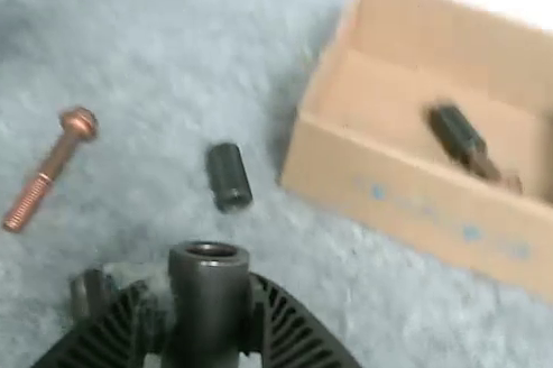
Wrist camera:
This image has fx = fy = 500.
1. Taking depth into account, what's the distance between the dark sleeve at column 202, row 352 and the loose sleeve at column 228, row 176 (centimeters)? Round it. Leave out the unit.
14
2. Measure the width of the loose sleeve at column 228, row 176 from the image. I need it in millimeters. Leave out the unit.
18
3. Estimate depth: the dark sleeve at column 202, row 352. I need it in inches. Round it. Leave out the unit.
5
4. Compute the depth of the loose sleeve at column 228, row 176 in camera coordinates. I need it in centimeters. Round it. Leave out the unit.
25
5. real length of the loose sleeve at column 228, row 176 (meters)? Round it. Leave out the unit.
0.04
